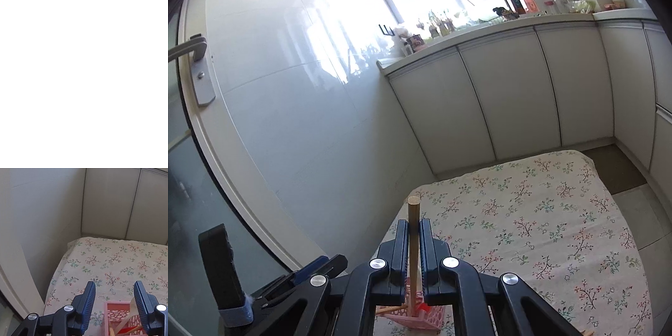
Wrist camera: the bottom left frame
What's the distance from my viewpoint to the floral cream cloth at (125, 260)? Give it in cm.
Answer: 47.6 cm
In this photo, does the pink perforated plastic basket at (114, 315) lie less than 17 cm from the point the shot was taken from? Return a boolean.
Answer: false
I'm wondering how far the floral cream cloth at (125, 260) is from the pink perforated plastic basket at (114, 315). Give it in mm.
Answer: 270 mm
